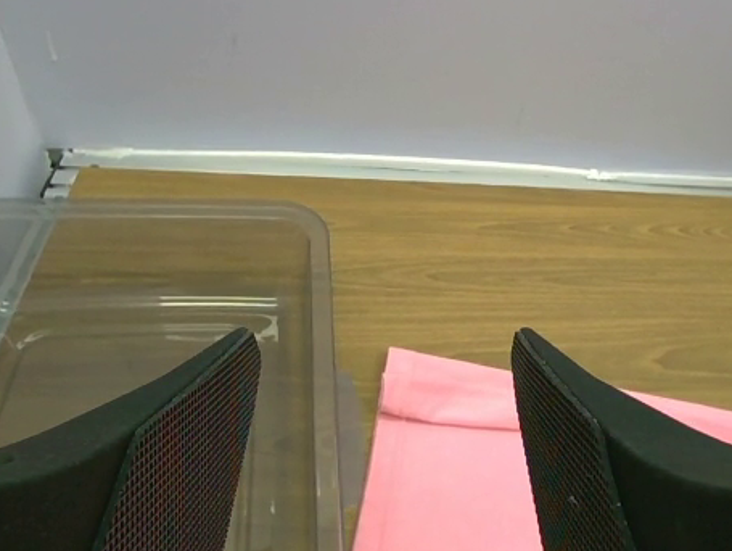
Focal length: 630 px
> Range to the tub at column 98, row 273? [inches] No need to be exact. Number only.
22
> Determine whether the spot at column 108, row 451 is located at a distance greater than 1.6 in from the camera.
Yes.
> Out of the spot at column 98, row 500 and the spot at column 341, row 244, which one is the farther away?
spot at column 341, row 244
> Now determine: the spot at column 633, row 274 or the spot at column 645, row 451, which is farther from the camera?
spot at column 633, row 274
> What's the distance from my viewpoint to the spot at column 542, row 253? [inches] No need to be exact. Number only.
25
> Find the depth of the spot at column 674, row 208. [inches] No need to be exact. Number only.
27
